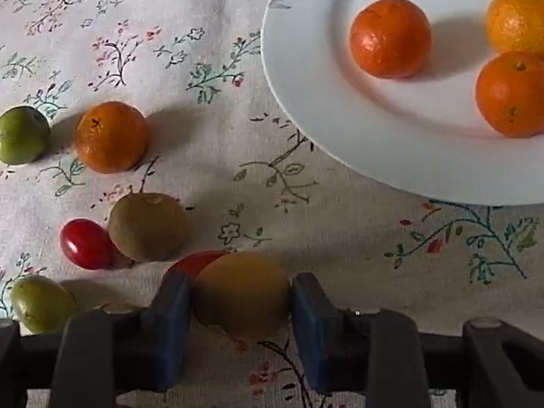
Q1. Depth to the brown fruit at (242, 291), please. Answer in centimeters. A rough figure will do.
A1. 14 centimeters

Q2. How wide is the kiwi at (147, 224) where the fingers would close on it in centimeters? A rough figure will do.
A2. 3 centimeters

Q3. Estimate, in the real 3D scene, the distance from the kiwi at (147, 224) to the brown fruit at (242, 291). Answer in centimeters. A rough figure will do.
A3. 7 centimeters

